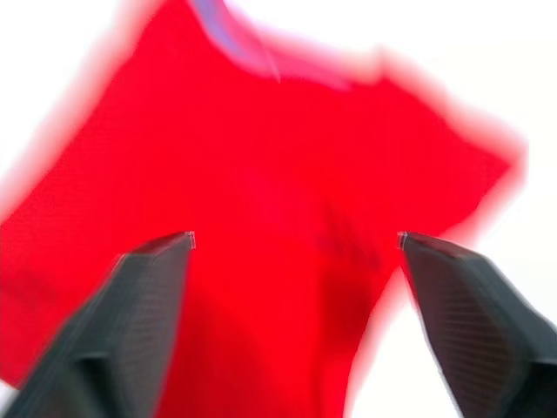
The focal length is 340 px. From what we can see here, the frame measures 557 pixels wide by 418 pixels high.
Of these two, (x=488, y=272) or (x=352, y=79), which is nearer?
(x=488, y=272)

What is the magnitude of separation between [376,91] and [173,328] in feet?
0.52

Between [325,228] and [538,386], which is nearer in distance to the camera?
[538,386]

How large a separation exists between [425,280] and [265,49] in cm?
15.6

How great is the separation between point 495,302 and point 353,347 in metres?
0.07

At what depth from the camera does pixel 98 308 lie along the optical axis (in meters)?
0.06

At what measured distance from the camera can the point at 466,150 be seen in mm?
170

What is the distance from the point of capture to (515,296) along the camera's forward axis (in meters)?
0.06

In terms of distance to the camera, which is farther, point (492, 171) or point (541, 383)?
point (492, 171)

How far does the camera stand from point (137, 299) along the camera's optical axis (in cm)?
6.3

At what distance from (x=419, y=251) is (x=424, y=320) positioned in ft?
0.06

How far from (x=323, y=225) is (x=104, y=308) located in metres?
0.10

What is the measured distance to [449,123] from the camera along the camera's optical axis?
17.7cm

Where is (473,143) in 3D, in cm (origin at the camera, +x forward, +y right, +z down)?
(17.2, 9.8, -3.1)

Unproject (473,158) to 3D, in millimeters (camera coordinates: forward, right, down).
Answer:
(168, 96, -23)

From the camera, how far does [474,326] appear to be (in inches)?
2.61

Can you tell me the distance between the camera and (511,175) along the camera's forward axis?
166 mm

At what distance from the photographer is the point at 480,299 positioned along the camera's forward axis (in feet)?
0.21

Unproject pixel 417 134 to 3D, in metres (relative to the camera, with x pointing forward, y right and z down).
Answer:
(0.174, 0.070, -0.036)

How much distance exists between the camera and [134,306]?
2.43 inches
